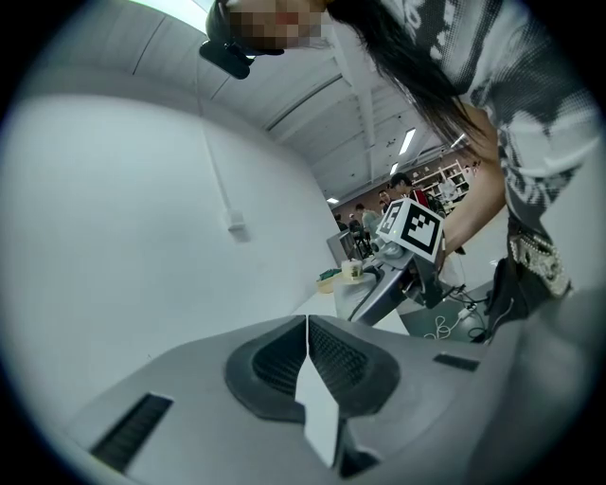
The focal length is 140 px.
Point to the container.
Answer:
(352,269)

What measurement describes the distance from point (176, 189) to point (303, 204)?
122.9 centimetres

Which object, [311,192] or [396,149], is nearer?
[311,192]

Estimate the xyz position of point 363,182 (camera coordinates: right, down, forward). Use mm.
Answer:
(2309, -2361, 5130)

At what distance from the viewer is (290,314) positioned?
76.5cm

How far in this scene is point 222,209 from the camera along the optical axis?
2.162 ft

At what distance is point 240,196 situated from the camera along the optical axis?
2.632 feet

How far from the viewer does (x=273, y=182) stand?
3.901 ft

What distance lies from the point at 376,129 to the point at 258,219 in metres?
3.125

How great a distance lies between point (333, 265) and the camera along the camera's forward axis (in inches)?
62.62

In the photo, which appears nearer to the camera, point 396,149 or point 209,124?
point 209,124

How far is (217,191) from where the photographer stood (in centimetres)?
66.5

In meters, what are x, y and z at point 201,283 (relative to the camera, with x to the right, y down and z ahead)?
(-0.384, 0.154, 0.455)

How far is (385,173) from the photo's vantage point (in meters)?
4.986

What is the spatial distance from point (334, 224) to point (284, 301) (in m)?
1.774

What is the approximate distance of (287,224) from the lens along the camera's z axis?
1.128m

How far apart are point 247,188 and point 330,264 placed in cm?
111.1

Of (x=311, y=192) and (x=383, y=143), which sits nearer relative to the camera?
(x=311, y=192)
